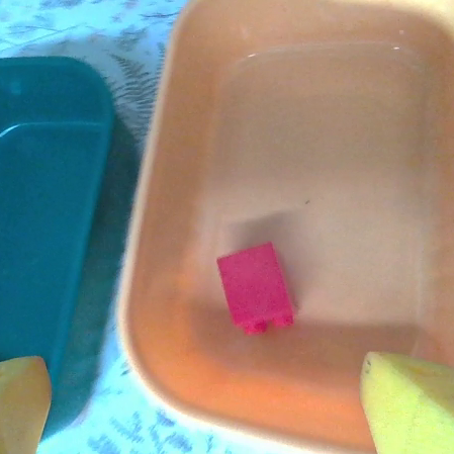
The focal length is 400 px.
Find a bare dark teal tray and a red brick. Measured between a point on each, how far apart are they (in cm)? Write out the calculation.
Bare dark teal tray: at (6, 213), depth ≈ 30.4 cm
Red brick: at (256, 288), depth ≈ 20.7 cm
Gap across the image ≈ 18.4 cm
Depth gap = 30.4 - 20.7 = 9.7 cm
Straight-line distance = sqrt(gap across the image^2 + depth gap^2) = sqrt(18.4^2 + 9.7^2) = 20.8 cm
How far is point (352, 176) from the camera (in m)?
0.238
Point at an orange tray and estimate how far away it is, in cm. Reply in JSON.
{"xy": [166, 183], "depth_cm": 22.1}
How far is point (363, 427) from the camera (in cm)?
17.4
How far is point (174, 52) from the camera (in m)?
0.221
